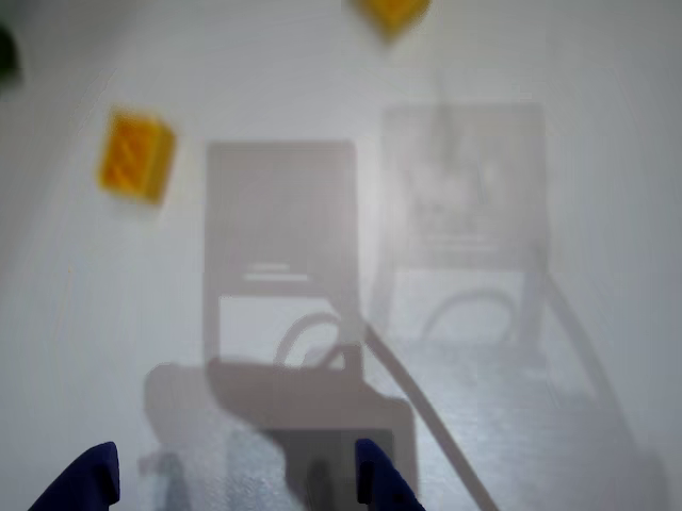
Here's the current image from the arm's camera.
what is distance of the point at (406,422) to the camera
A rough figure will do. 12 centimetres
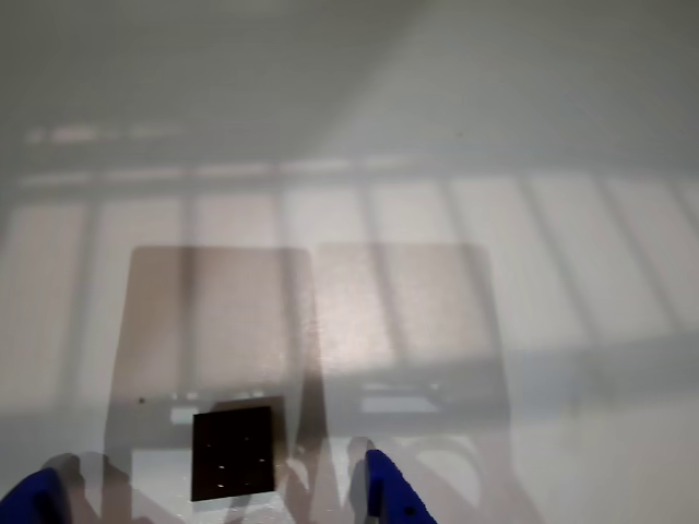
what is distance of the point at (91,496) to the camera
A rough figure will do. 10 centimetres
